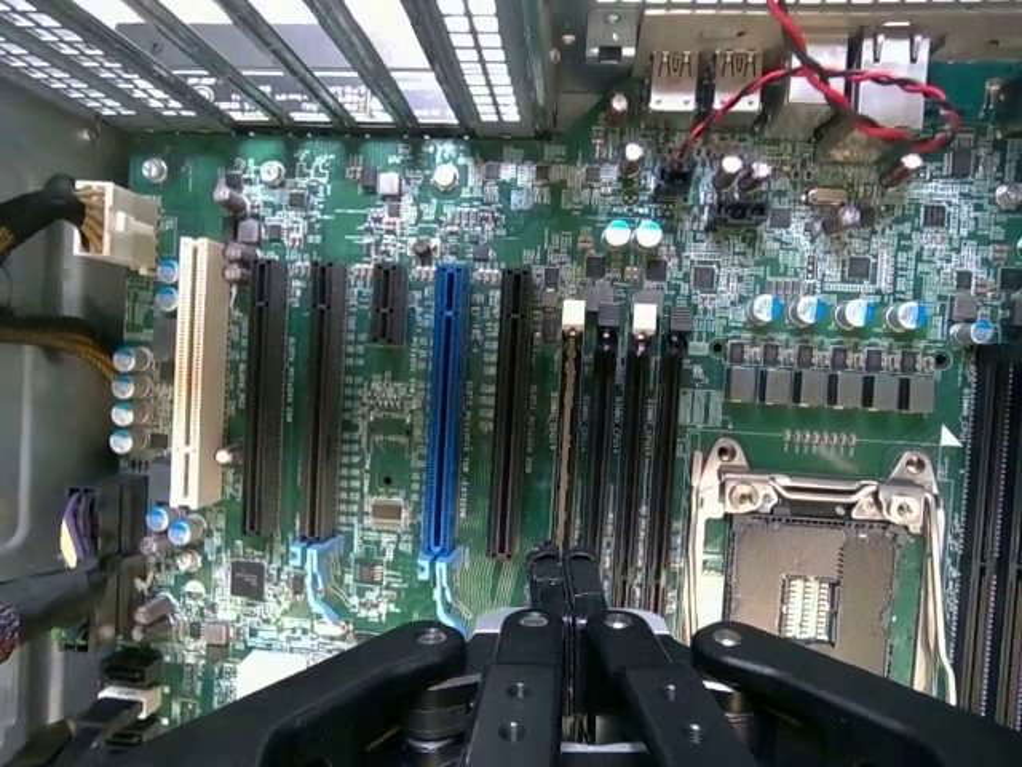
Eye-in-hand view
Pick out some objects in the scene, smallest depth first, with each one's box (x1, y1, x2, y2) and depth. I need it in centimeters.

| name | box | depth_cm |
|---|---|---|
| green motherboard | [131, 64, 1022, 725] | 18.8 |
| white power connector | [72, 181, 160, 273] | 19.4 |
| black cable | [53, 698, 142, 767] | 20.0 |

